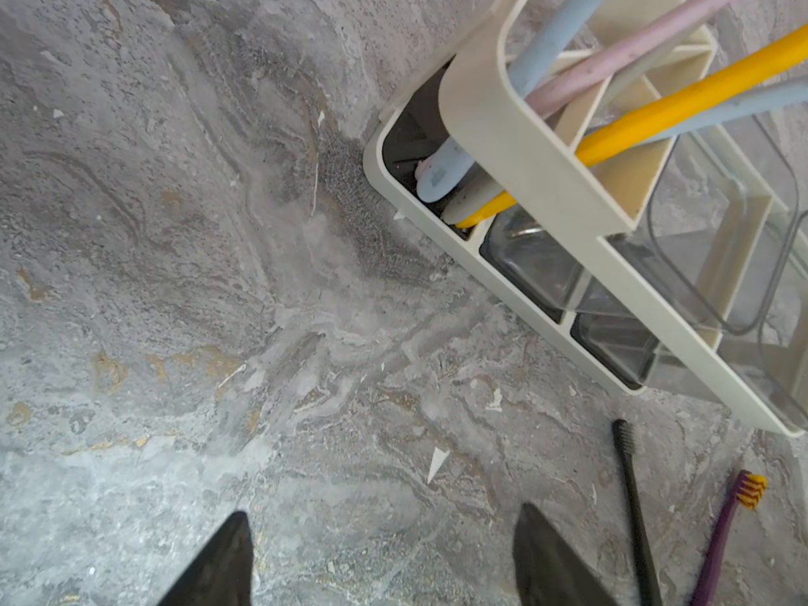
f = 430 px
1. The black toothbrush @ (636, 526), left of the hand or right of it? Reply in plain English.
right
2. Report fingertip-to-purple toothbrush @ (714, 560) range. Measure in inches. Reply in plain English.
I estimate 14.4 in.
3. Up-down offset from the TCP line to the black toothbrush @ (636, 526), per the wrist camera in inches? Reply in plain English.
It's 7.3 in down.
